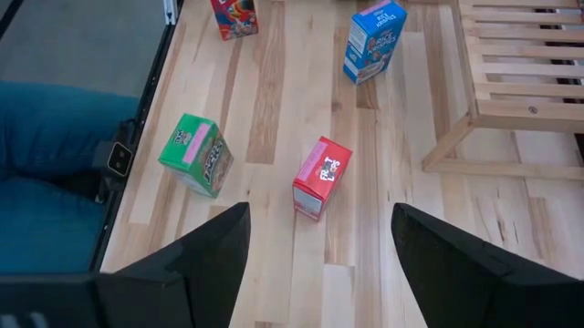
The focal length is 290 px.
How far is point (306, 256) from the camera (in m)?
0.42
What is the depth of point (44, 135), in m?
0.49
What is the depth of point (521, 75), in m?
0.33
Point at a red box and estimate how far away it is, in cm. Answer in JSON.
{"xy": [321, 172], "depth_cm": 34.0}
